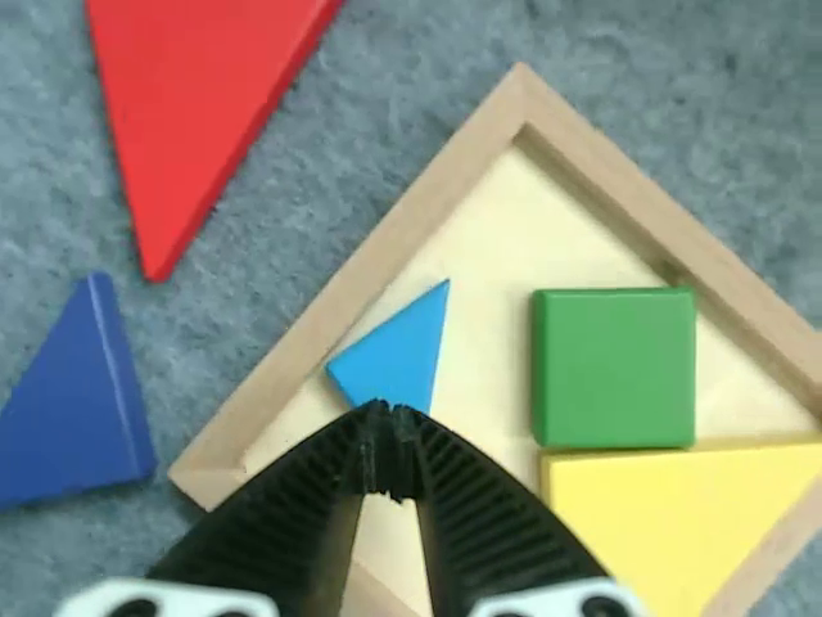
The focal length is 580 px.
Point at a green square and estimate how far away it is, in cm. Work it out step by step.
Position in the image: (612, 350)
Opposite edges: (531, 369), (693, 367)
Apparent span = sqrt((693 - 531)^2 + (369 - 367)^2) = 162 px
True span ≈ 3.6 cm
Distance = focal length * true span / apparent span = 580 * 3.6 / 162 = 12.9 cm
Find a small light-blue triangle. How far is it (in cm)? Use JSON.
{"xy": [389, 365], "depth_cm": 13.2}
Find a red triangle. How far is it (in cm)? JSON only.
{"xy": [195, 73], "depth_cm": 12.7}
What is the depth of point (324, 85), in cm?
13.6
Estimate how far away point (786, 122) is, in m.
0.139
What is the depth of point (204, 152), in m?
0.128
